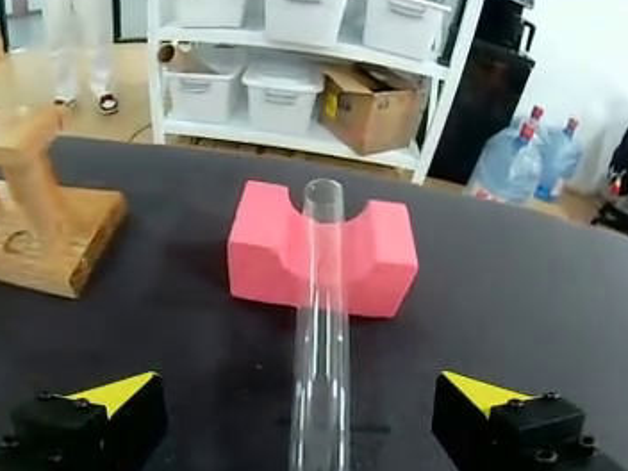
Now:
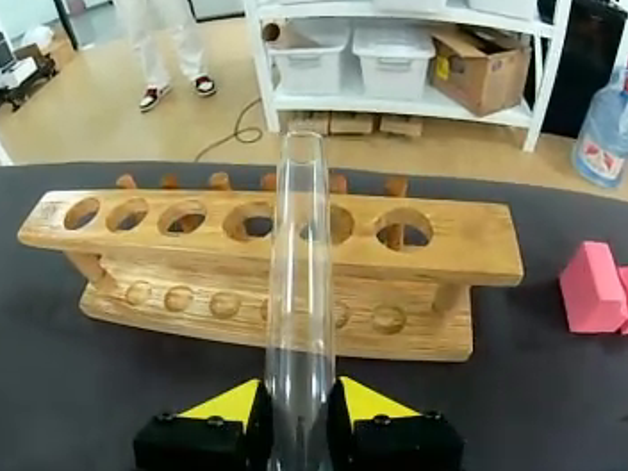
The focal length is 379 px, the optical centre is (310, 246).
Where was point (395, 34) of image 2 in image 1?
[287, 68]
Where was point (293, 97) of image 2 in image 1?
[182, 122]
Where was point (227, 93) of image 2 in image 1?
[126, 114]
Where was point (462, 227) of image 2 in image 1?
[12, 120]
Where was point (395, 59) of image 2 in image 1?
[282, 92]
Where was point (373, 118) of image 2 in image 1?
[257, 150]
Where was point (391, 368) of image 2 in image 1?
[15, 293]
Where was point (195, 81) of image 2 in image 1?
[100, 98]
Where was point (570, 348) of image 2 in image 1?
[217, 312]
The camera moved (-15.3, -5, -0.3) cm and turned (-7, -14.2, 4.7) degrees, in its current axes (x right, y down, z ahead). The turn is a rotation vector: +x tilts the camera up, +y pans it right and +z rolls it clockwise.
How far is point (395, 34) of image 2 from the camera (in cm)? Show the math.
Match in image 1: (287, 68)
Lens distortion: too large to triangulate
Depth by eye ≈ 131.7 cm
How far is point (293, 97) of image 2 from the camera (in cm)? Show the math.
Match in image 1: (182, 122)
Lens distortion: too large to triangulate
Depth by eye ≈ 148.9 cm
